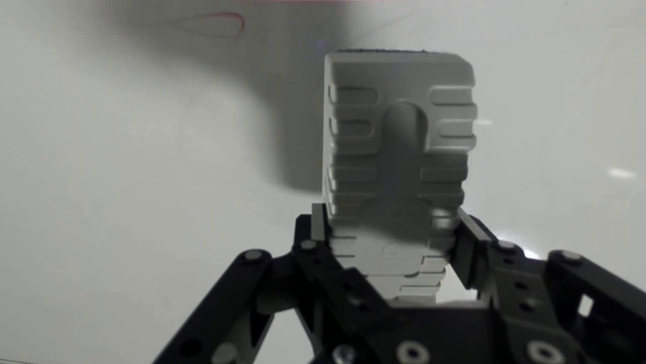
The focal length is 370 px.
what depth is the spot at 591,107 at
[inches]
around 10.1 in

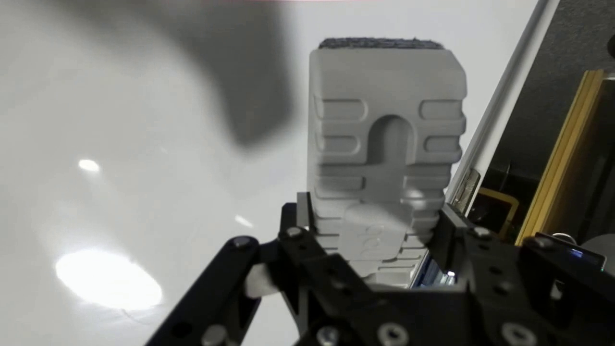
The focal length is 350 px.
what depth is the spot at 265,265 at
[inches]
around 4.7 in

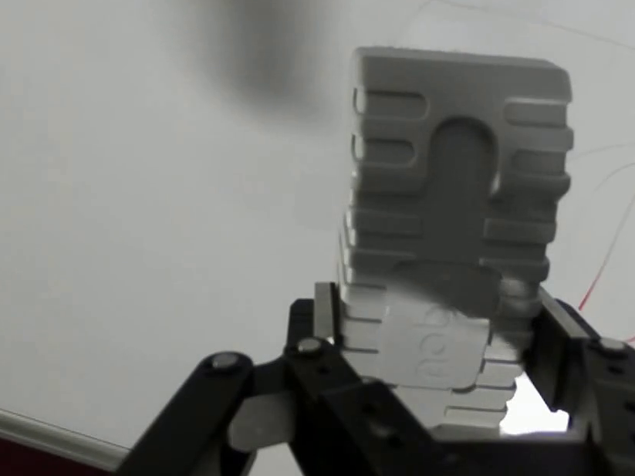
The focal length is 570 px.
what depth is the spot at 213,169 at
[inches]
around 15.9 in

